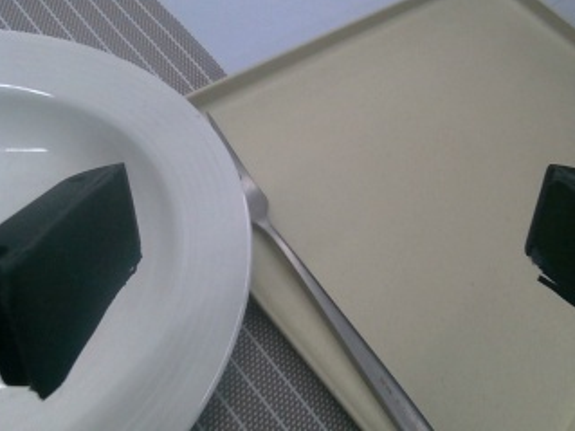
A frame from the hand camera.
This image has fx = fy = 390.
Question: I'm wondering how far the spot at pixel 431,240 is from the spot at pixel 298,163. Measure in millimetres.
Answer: 88 mm

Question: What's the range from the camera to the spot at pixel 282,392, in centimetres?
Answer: 17.2 cm

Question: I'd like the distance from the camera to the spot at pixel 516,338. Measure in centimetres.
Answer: 20.2 cm

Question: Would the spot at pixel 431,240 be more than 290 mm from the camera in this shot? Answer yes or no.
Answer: no

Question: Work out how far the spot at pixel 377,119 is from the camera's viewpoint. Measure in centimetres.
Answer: 25.3 cm

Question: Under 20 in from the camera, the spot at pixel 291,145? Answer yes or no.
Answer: yes

